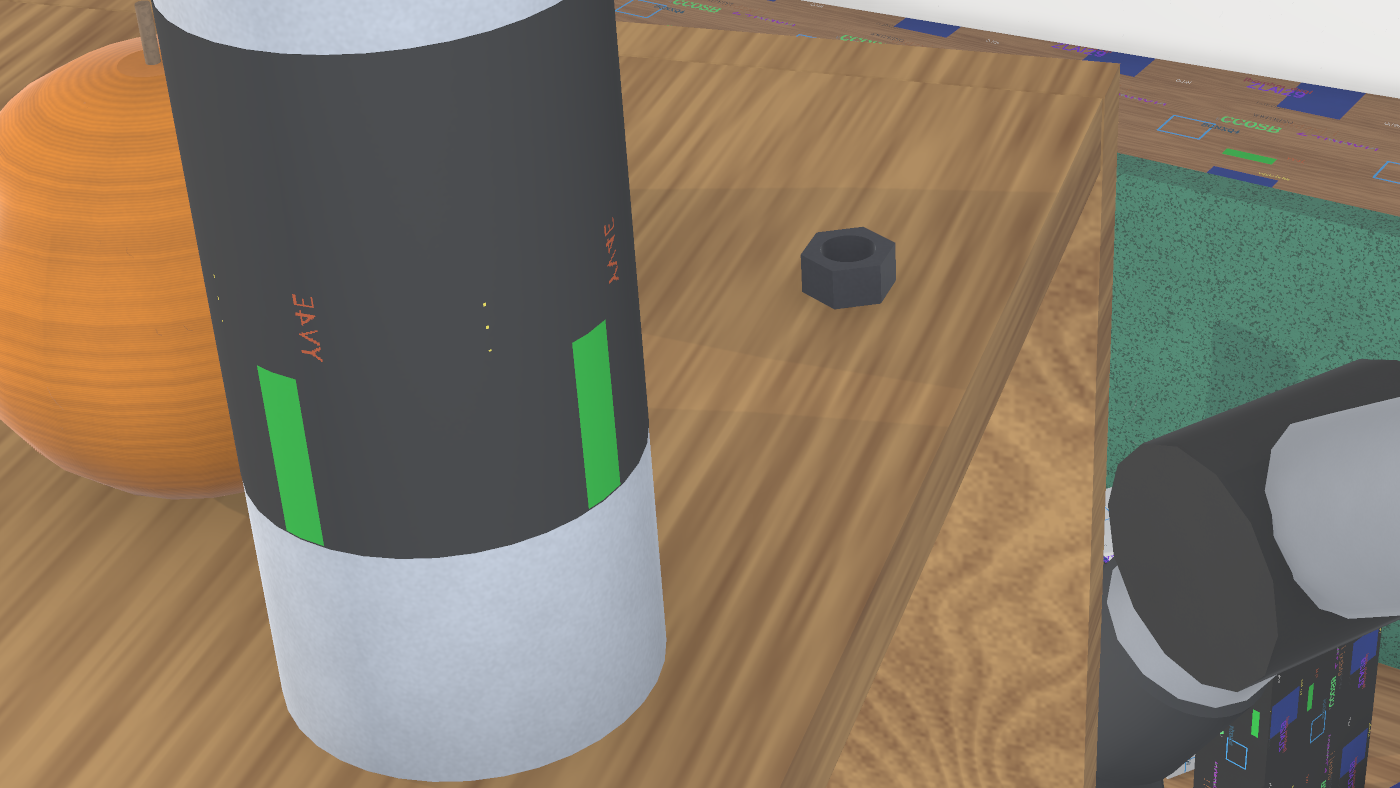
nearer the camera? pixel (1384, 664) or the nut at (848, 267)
the nut at (848, 267)

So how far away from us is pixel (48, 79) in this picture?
roughly 40.2 cm

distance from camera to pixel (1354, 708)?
roughly 113.4 cm

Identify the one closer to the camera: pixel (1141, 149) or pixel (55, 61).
pixel (55, 61)

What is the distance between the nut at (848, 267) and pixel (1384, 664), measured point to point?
roughly 90.7 cm

